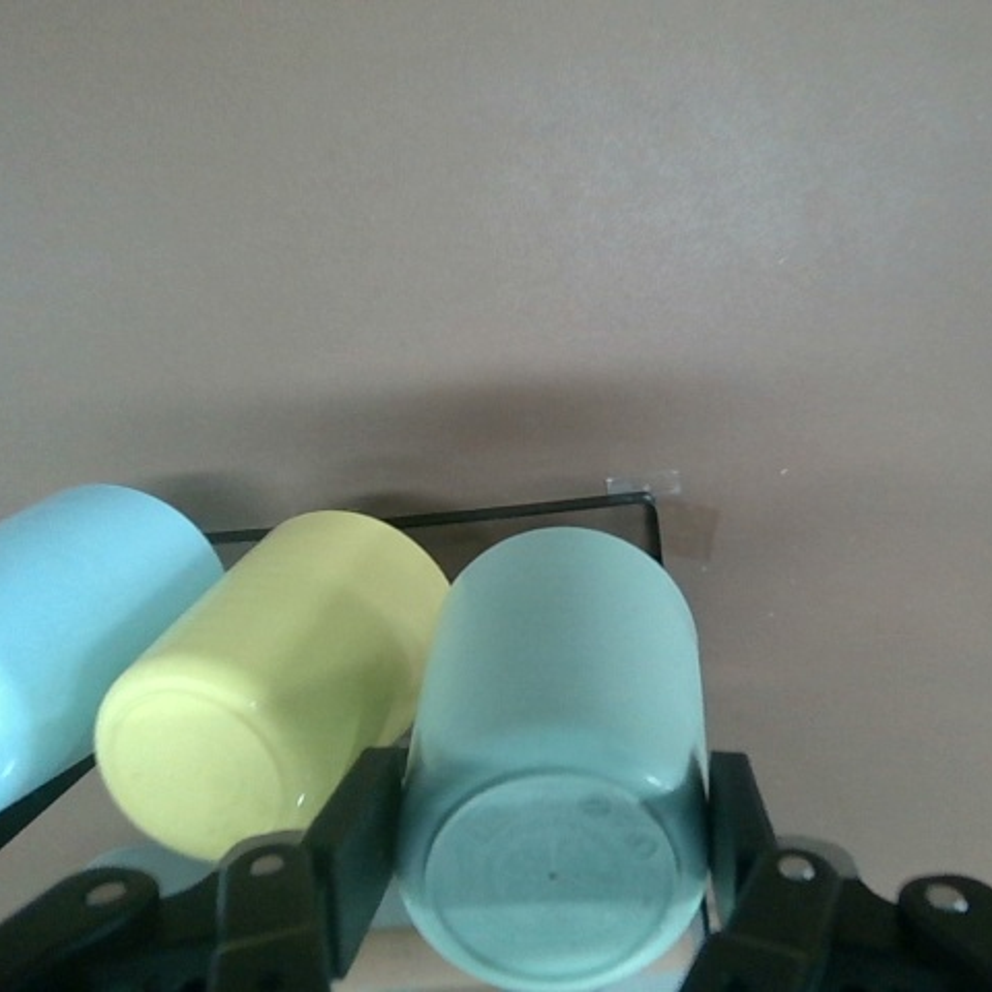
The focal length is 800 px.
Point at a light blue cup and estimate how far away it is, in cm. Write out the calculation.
Position in the image: (550, 856)
Edges: (410, 759), (705, 759)
Apparent size = 705 - 410 = 295 px
True size: about 5.5 cm
Depth = focal length * true size / apparent size = 800 * 5.5 / 295 = 14.9 cm
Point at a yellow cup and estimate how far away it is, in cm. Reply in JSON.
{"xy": [232, 728], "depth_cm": 18.0}
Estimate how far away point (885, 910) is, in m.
0.110
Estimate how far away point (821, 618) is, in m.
0.347
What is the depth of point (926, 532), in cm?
33.8
